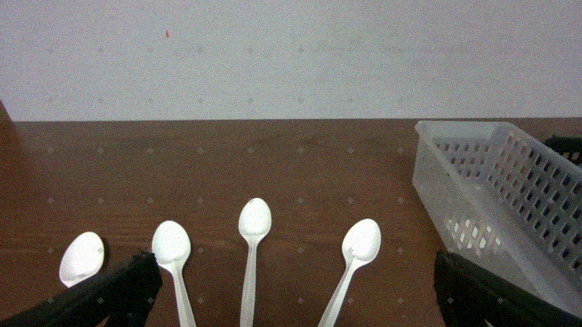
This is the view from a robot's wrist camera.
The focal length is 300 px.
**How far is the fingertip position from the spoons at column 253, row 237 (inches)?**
9

